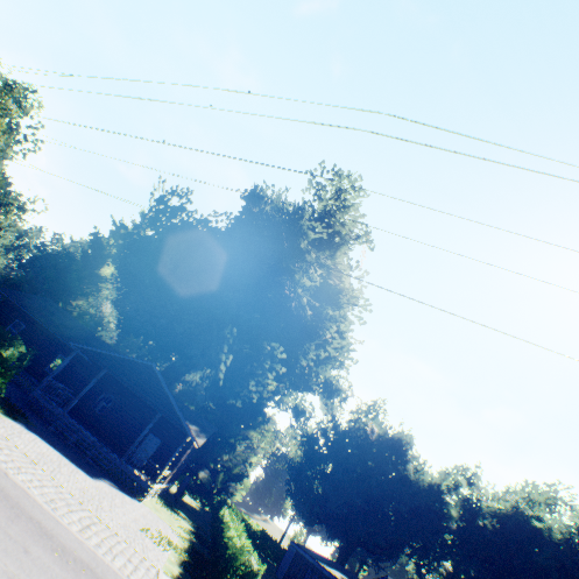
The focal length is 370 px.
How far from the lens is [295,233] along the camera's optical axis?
30.7 meters

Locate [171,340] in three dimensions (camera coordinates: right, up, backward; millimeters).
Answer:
(-9899, -4222, -31525)

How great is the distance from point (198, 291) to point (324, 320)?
1538cm

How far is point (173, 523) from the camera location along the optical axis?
25.2 meters

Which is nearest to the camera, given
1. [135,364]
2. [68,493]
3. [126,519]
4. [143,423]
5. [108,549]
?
[108,549]

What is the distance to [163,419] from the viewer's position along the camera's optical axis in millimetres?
30214

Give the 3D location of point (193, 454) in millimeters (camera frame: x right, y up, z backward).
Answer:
(-9421, -16151, -37617)

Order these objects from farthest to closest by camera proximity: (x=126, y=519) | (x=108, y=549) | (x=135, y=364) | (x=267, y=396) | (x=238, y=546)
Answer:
(x=267, y=396)
(x=135, y=364)
(x=126, y=519)
(x=238, y=546)
(x=108, y=549)

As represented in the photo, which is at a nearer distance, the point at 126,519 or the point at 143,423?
the point at 126,519

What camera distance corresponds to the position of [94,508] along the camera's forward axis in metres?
15.7

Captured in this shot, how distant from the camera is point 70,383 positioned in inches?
1185

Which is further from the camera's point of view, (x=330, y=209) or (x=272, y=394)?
(x=272, y=394)

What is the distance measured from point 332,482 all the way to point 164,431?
32.9 metres

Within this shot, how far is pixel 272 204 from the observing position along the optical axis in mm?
43639

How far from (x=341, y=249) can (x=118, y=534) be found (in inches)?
1099

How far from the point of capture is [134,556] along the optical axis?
13942 mm

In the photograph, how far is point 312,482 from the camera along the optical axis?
188 feet

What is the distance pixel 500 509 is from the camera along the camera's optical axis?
136 ft

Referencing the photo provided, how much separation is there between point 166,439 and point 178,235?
1601cm

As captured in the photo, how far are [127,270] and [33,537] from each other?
115 ft

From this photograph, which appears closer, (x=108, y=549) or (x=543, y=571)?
(x=108, y=549)

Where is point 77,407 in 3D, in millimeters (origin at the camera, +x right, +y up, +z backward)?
(-16541, -9085, -29508)

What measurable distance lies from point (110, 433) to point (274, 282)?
17.2 m
